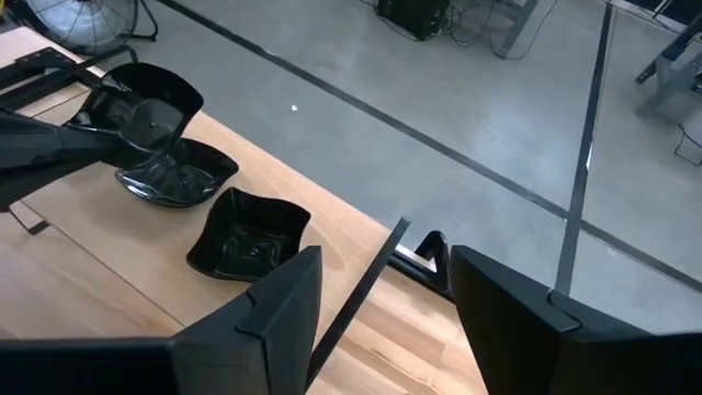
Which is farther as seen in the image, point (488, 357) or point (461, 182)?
point (461, 182)

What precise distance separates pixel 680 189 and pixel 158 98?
9.767ft

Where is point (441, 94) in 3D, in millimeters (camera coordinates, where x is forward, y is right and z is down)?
(2321, 548, -672)

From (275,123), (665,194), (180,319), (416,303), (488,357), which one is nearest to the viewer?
(488,357)

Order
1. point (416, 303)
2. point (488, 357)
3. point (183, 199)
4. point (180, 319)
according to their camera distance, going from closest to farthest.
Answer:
point (488, 357), point (180, 319), point (183, 199), point (416, 303)

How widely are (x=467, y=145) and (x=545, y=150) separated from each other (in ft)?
1.77

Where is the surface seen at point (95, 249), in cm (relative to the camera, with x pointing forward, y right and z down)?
(31.8, -23.7, 4.7)

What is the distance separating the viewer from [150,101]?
11.16 inches

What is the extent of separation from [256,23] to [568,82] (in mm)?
2374

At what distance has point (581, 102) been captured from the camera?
2617mm

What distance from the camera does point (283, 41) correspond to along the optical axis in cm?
230.2

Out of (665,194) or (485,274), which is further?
(665,194)

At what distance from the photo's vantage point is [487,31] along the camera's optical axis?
2899mm

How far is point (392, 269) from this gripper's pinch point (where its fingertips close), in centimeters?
44.0

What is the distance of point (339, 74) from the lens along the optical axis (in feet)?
7.28

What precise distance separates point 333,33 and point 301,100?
78.1cm

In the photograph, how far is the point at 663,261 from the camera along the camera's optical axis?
1.85 m

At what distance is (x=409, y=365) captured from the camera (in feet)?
1.51

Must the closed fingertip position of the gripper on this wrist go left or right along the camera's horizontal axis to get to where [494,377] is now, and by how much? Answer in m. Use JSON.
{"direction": "right", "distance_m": 0.020}

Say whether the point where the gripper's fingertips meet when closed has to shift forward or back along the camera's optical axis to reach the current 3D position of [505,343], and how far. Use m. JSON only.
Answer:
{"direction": "back", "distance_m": 0.035}

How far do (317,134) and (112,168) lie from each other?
154.1 cm

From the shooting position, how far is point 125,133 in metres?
0.28

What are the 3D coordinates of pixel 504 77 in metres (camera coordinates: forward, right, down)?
(2.602, 1.077, -0.886)

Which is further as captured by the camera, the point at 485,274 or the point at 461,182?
the point at 461,182

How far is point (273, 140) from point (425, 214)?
834 millimetres

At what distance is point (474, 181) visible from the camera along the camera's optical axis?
1915 mm

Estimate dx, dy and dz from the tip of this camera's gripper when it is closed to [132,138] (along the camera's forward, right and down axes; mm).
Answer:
(176, -193, -66)
